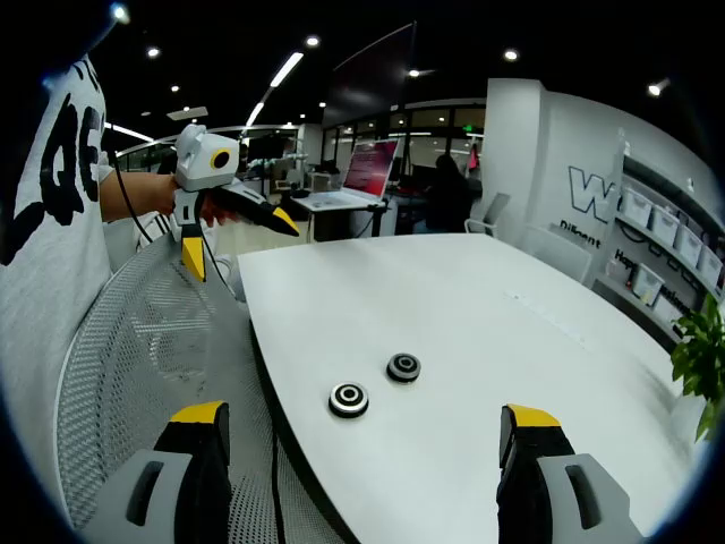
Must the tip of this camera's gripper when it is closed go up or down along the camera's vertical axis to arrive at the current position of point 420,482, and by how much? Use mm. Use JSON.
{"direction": "down", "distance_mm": 126}

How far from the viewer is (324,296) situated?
45.2 centimetres

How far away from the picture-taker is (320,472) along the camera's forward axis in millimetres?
177

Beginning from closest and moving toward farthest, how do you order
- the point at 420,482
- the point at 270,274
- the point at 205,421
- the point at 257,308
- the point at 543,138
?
the point at 205,421, the point at 420,482, the point at 257,308, the point at 270,274, the point at 543,138

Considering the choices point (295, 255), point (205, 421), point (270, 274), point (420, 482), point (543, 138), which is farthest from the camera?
point (543, 138)

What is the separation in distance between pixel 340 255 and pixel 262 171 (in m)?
3.075

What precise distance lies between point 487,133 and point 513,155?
0.443m

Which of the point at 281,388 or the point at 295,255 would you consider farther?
the point at 295,255

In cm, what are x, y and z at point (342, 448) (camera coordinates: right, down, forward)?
(-2.3, 16.1, 20.3)

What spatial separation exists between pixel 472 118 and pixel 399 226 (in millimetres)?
2318

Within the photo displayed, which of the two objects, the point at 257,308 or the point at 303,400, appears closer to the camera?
the point at 303,400

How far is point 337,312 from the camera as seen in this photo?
0.411m

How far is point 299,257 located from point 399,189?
204.8 cm

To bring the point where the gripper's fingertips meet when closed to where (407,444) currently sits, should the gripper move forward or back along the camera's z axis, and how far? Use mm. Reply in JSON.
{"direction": "forward", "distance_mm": 86}

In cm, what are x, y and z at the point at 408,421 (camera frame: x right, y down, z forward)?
(4.9, 15.0, 24.0)

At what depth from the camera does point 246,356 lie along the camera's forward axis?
30.4 cm

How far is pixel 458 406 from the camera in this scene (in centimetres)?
26.0

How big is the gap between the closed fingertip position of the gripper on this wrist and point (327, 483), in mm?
131

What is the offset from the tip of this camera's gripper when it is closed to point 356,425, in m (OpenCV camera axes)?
(-0.014, 0.086, 0.104)

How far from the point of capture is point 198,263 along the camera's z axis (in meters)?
0.193

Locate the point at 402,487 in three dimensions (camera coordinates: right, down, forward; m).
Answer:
(0.035, 0.189, 0.167)

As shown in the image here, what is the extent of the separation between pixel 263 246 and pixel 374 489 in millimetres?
2631

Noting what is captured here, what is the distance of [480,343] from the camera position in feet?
1.221

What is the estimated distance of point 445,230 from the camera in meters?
2.222

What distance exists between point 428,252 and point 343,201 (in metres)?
0.344

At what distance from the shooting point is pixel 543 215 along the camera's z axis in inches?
76.48

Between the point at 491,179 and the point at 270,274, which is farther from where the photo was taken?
the point at 491,179
